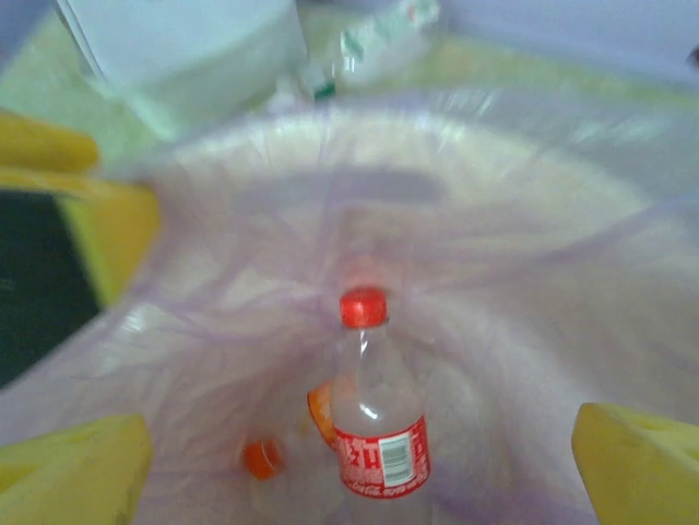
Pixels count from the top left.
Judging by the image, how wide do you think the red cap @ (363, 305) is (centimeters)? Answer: Somewhere near 2.9 cm.
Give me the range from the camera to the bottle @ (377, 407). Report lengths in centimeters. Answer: Around 27.3 cm.
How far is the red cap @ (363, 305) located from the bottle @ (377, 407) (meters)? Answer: About 0.068 m apart.
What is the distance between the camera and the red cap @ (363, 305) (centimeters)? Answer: About 26.2 cm.
